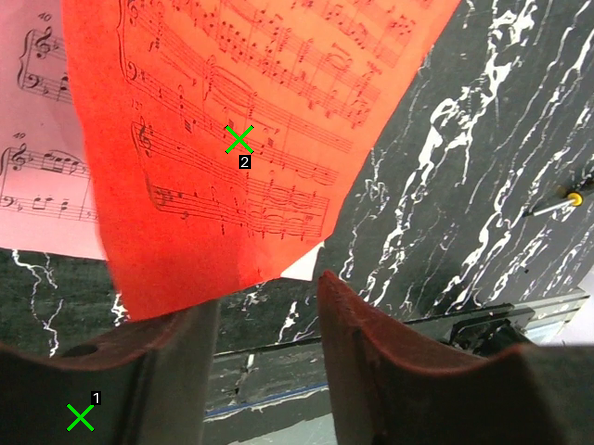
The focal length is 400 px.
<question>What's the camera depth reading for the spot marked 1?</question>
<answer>In camera coordinates, the spot marked 1 has a depth of 49 mm.</answer>
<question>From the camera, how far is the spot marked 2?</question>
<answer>The estimated depth of the spot marked 2 from the camera is 209 mm.</answer>
